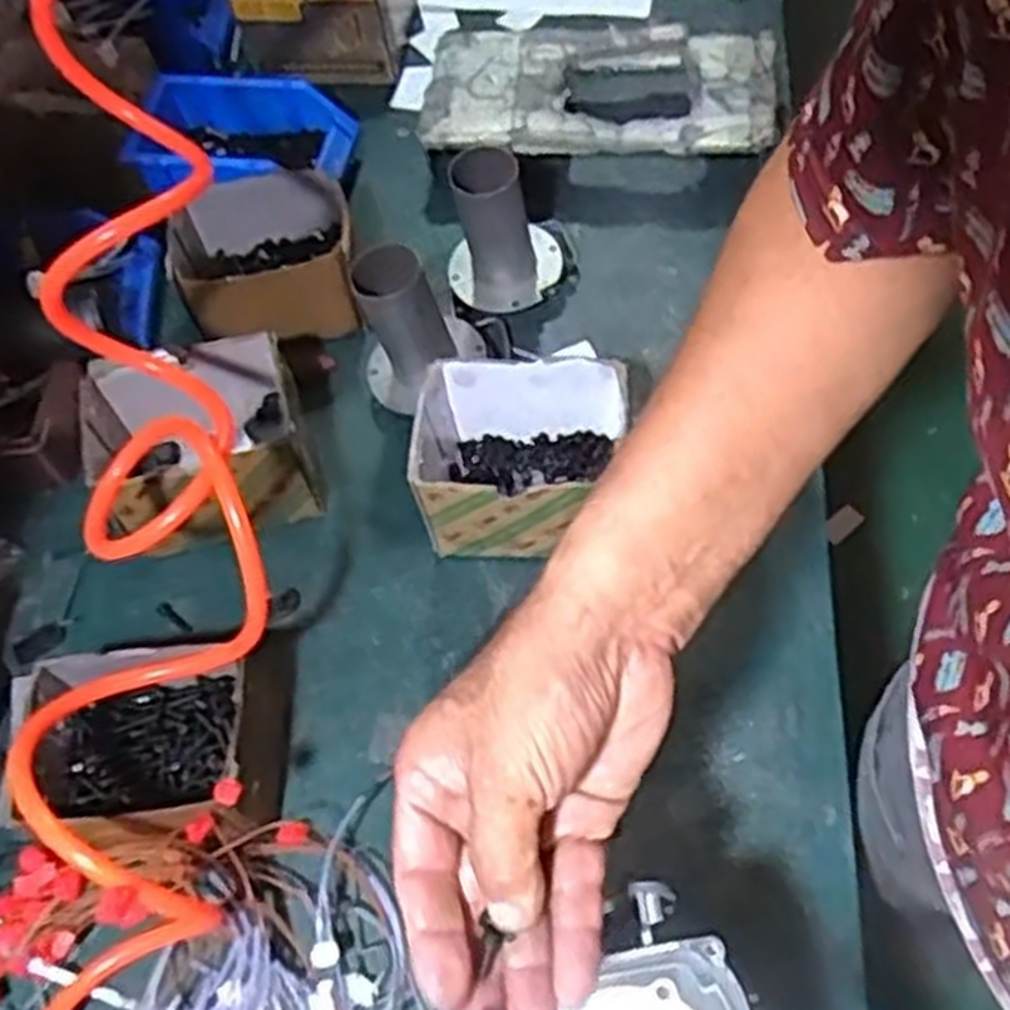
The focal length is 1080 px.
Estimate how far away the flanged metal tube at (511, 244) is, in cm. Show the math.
Edges: (504, 149), (504, 315)
True span ~ 13.6 cm
Span in pixels = 315 - 149 = 166 px
Distance from the camera = focal length * true span / span in pixels = 1080 * 13.6 / 166 = 88.5 cm
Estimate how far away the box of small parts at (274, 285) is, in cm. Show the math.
Edges: (167, 254), (352, 254)
True span ~ 15.5 cm
Span in pixels = 352 - 167 = 185 px
Distance from the camera = focal length * true span / span in pixels = 1080 * 15.5 / 185 = 90.5 cm
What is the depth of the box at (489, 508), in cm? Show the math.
Edges: (411, 428), (627, 427)
True span ~ 15.6 cm
Span in pixels = sqrt((627 - 411)**2 + (428 - 427)**2) = 216 px
Distance from the camera = focal length * true span / span in pixels = 1080 * 15.6 / 216 = 78.0 cm
